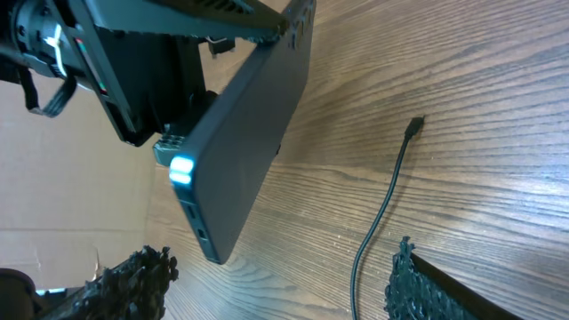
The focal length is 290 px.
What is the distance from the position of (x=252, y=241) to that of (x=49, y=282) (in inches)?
24.98

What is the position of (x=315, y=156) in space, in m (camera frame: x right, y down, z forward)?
(0.045, -0.004, 0.394)

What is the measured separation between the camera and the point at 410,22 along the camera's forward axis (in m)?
0.32

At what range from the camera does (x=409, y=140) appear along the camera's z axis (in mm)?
280

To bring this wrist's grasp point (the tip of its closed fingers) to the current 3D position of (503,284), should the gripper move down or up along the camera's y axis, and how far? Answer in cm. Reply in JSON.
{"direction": "down", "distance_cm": 6.4}

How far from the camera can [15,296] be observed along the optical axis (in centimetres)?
23.3

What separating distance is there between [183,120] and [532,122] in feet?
0.88

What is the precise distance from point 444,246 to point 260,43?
0.798 ft

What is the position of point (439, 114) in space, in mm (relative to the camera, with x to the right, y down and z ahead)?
(153, -43, 280)

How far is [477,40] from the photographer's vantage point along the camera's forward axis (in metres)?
0.26

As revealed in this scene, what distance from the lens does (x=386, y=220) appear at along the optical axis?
30.4 centimetres

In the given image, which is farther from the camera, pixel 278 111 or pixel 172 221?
pixel 172 221

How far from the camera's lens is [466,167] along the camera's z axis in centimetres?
25.6

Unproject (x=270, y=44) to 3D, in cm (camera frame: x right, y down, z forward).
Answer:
(-0.5, -5.0, 12.5)

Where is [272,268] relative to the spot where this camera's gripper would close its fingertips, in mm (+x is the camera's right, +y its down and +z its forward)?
(-14, 126, 329)

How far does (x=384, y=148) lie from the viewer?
31.8 centimetres

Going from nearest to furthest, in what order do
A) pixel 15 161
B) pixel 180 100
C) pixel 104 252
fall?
pixel 180 100 → pixel 15 161 → pixel 104 252

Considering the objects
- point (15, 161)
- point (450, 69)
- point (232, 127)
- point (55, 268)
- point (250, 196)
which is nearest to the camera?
point (232, 127)

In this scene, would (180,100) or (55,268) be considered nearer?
(180,100)

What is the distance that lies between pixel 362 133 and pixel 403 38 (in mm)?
115

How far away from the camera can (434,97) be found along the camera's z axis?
0.937ft

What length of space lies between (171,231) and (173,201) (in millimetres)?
75

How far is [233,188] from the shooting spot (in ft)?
0.39

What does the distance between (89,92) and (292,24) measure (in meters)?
0.84

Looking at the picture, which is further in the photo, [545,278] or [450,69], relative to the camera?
[450,69]

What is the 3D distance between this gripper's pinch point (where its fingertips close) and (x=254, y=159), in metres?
0.06

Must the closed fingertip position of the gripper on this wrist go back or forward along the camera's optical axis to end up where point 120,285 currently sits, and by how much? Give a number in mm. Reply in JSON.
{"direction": "back", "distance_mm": 26}
